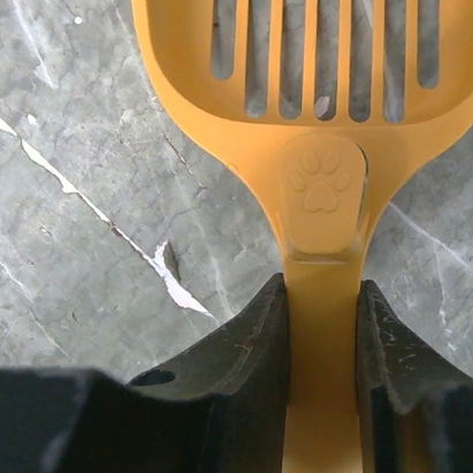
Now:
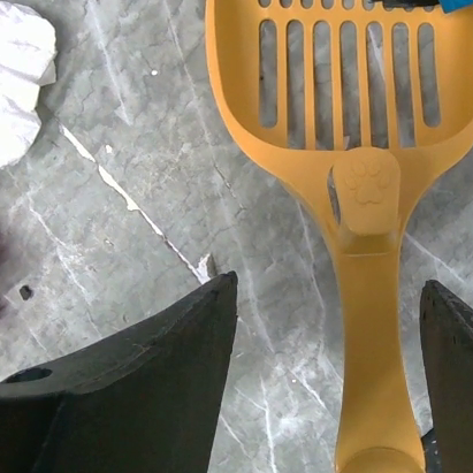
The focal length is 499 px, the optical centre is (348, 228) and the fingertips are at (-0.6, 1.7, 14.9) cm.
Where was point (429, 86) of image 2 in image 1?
[429, 31]
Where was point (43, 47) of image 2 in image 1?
out of view
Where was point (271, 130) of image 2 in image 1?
[224, 94]
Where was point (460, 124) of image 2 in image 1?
[461, 93]
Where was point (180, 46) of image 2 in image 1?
out of view
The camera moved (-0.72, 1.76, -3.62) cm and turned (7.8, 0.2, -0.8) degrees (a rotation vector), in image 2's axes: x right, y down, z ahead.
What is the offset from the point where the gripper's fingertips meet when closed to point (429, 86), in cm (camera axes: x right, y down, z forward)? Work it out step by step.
Match in image 1: (429, 31)
Lens distortion: small
Without the rotation = (429, 31) rotated by (-7.8, -0.2, 0.8) degrees = (426, 107)
Shift in y = 107 - 86 = 21 px
Pixels from centre = 107 - 228 = -121 px
Depth = (focal length * move down - pixels from centre * move ahead) / shift = (499 * 1.76 - (-121) * (-3.62)) / 21 = (878.24 - 438.02) / 21 = 440.22 / 21 = 21.0 cm
Right of the camera = (x - centre x) * depth / focal length = (429 - 348) * 21.0 / 499 = 3.4 cm
Down from the camera = (y - centre y) * depth / focal length = (86 - 228) * 21.0 / 499 = -6.0 cm
From the fingertips = (right, down, depth) - fingertips = (3.4, -6.0, 21.0) - (-0.6, 1.7, 14.9) = (4.0, -7.7, 6.1) cm
Is that point where the fingertips would close? no
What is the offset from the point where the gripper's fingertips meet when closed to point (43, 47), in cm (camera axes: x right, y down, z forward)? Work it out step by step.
Match in image 1: out of view, so can't triangulate
Depth ~ 18.6 cm
Right of the camera = (x - centre x) * depth / focal length = (43 - 348) * 18.6 / 499 = -11.4 cm
Down from the camera = (y - centre y) * depth / focal length = (47 - 228) * 18.6 / 499 = -6.7 cm
From the fingertips = (right, down, depth) - fingertips = (-11.4, -6.7, 18.6) - (-0.6, 1.7, 14.9) = (-10.8, -8.4, 3.7) cm
Is that point where the fingertips would close? no
